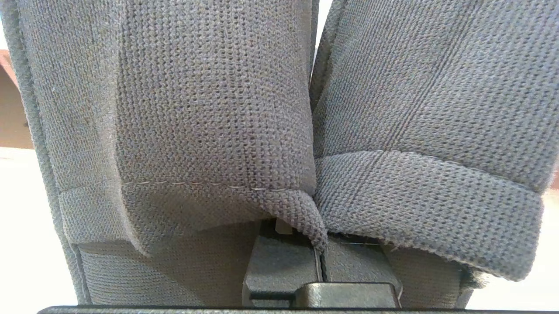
How far does point column 39, row 254 lie from the point of view of this shot? A rough figure will do. Say it as you would aloud.
Answer: seven hundred six millimetres
I want to know how far point column 18, row 230 is from the camera. A rough figure will do. Say it as you would aloud.
Answer: seven hundred forty-three millimetres
how far point column 18, row 230 from point column 39, row 254
A rough figure will do. Say it as you would aloud.
Answer: one hundred nine millimetres
